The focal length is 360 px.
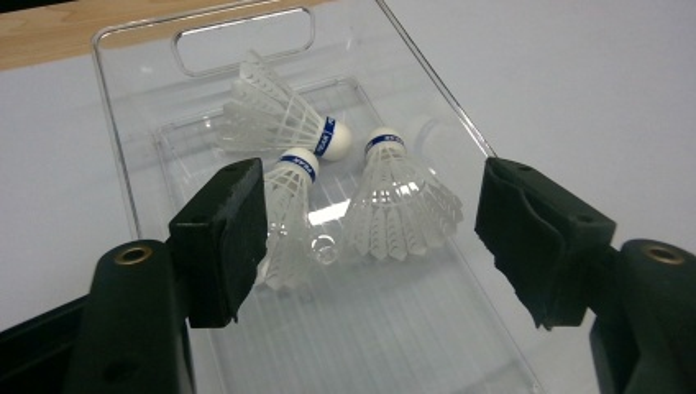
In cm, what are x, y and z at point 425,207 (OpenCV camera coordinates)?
(4.4, 0.6, 20.0)

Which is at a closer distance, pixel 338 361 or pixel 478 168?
pixel 338 361

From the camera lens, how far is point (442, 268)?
21.6 cm

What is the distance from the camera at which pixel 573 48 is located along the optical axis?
330 mm

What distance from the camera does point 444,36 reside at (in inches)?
12.57

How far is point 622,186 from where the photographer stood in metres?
0.26

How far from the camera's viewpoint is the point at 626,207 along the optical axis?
0.25 metres

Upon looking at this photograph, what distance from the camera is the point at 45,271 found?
0.20 metres

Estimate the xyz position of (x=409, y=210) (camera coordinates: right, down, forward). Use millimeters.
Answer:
(35, 8, 202)

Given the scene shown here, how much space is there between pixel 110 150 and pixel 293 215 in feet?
0.46

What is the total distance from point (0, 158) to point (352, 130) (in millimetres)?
228

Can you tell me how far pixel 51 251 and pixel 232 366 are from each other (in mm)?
125

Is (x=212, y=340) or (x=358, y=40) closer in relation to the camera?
(x=212, y=340)

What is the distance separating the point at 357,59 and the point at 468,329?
0.718ft

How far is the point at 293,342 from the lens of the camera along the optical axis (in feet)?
0.62

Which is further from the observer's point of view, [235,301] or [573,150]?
[573,150]

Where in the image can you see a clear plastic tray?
(123,174)

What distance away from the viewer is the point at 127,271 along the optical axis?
67 mm
